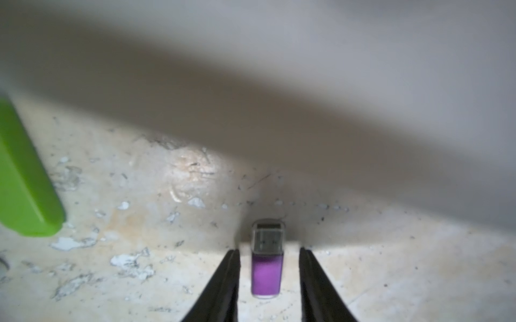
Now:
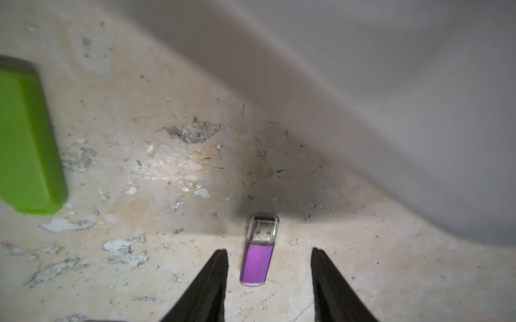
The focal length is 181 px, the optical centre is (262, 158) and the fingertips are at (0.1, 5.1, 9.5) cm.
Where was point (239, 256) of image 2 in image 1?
[248, 266]
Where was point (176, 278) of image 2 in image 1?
[186, 289]
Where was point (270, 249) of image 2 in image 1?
[279, 259]
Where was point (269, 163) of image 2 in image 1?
[264, 162]
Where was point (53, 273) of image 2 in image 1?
[72, 288]
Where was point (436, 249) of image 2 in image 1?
[497, 249]
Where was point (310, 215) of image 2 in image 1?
[323, 218]
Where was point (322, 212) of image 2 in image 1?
[337, 213]
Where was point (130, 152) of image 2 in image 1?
[113, 165]
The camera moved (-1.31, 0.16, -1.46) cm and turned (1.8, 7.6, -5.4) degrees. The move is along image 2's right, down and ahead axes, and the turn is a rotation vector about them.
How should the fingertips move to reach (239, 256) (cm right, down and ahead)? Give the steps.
In image 1: (248, 266)
Lens distortion: small
Corrected for the turn = (248, 266) rotated by (-1.8, -7.6, 5.4) degrees = (212, 273)
Parallax in x = 212 - 239 = -27 px
Pixels from centre = 212 - 262 = -50 px
Depth = (focal length * move right - pixels from centre * move ahead) / parallax = (181 * (-1.31) - (-50) * (-1.46)) / (-27) = (-237.11 - 73) / (-27) = -310.11 / (-27) = 11.5 cm
Right of the camera ~ -1.5 cm
Down from the camera ~ 5.8 cm
From the fingertips = (right, down, depth) - fingertips = (-1.5, 5.8, 11.5) - (0.1, 5.1, 9.5) = (-1.6, 0.7, 2.0) cm
Between the fingers? maybe
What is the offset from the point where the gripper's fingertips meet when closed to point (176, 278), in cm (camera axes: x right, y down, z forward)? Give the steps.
In image 1: (186, 289)
Lens distortion: small
Corrected for the turn = (186, 289) rotated by (-1.8, -7.6, 5.4) degrees = (140, 298)
Parallax in x = 140 - 176 = -36 px
Pixels from centre = 140 - 262 = -122 px
Depth = (focal length * move right - pixels from centre * move ahead) / parallax = (181 * (-1.31) - (-122) * (-1.46)) / (-36) = (-237.11 - 178.12) / (-36) = -415.23 / (-36) = 11.5 cm
Right of the camera ~ -5.5 cm
Down from the camera ~ 7.2 cm
From the fingertips = (right, down, depth) - fingertips = (-5.5, 7.2, 11.5) - (0.1, 5.1, 9.5) = (-5.6, 2.1, 2.0) cm
Between the fingers? no
